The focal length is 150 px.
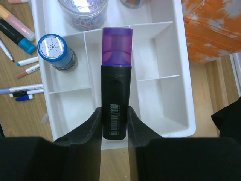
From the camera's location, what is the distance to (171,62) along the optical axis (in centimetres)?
18.5

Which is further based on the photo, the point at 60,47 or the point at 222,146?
the point at 60,47

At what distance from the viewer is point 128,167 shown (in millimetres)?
429

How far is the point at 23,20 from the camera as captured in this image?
380 mm

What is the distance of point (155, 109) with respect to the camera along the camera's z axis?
0.730 ft

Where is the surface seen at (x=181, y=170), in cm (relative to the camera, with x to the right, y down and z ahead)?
(1.2, 1.6, 2.9)

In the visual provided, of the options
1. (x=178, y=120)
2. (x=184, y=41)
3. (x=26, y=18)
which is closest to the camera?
(x=184, y=41)

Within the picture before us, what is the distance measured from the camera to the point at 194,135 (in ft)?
1.490

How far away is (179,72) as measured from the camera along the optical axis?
0.562 feet

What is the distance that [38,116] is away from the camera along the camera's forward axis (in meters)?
0.390

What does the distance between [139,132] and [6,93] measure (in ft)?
1.372

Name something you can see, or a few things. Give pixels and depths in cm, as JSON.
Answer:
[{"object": "highlighter", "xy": [116, 94], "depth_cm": 13.1}, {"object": "blue-capped bottle", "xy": [54, 51], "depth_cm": 14.2}]

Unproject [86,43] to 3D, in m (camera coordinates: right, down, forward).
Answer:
(-0.043, -0.058, 0.182)

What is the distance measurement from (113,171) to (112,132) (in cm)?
34.3

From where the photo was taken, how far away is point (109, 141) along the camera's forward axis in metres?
0.163

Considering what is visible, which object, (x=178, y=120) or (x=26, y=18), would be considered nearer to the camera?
(x=178, y=120)

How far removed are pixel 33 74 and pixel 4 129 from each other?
0.526 ft

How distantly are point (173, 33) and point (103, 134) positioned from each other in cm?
13.7
